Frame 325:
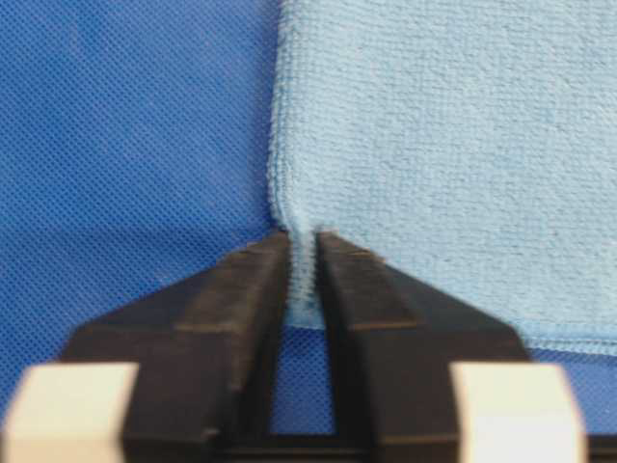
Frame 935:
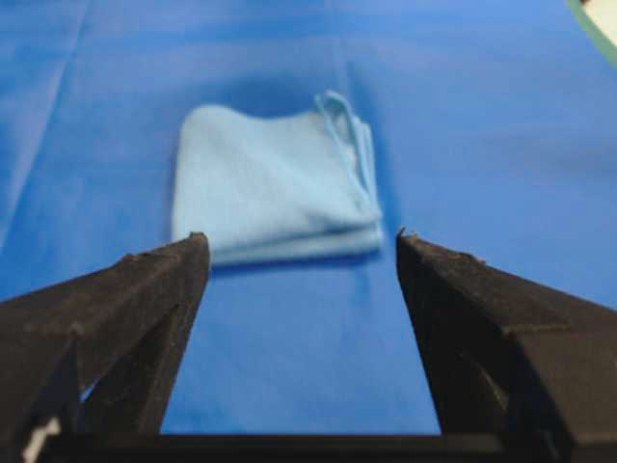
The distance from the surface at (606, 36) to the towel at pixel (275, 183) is 0.376 metres.
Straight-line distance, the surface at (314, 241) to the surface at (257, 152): 0.096 metres.
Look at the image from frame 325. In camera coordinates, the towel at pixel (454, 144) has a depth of 0.160 metres.
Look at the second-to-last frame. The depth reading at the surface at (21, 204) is 0.156 metres.
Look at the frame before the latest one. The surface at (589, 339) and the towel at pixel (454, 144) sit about 0.061 metres from each other.
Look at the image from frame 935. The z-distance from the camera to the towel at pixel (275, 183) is 0.447 metres.
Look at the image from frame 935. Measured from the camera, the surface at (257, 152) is 0.473 metres away.
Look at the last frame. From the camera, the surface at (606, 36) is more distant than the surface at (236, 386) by 0.228 metres.
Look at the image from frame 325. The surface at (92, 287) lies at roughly 0.156 metres from the camera.
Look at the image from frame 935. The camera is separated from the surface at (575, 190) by 0.445 metres.
